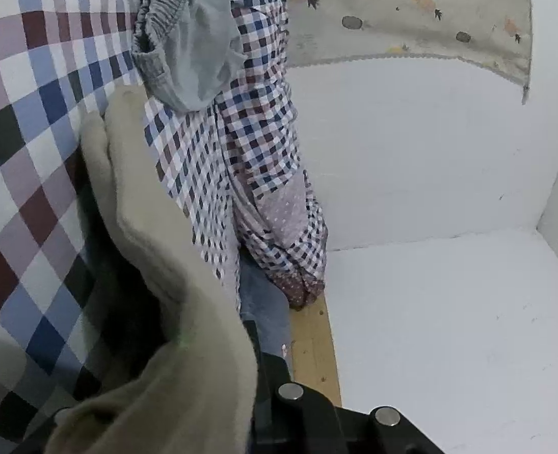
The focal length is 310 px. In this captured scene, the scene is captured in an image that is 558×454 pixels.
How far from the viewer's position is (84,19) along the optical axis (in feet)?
0.565

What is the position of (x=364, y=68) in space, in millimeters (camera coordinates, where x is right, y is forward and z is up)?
(395, 1209, 681)

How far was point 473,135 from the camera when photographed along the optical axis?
1.426 metres

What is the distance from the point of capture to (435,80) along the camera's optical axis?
124.6 cm

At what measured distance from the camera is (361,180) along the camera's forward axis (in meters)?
1.565

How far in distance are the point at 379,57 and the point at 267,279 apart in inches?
43.09

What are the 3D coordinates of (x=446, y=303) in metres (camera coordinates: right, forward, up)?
(0.946, 1.528, -0.397)

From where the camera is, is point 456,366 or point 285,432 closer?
point 285,432

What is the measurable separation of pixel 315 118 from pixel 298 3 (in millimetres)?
514

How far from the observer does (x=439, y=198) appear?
66.09 inches

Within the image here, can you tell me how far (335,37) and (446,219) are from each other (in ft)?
4.134

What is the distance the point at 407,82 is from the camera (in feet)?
4.120

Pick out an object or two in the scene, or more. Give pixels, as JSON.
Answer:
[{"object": "beige garment", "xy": [168, 384]}]

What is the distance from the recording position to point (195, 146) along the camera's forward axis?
558 mm

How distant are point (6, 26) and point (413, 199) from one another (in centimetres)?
182.1

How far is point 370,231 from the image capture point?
5.901 feet

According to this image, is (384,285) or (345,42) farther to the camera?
(384,285)

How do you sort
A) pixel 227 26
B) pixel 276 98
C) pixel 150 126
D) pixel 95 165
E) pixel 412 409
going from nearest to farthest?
pixel 95 165
pixel 150 126
pixel 227 26
pixel 276 98
pixel 412 409
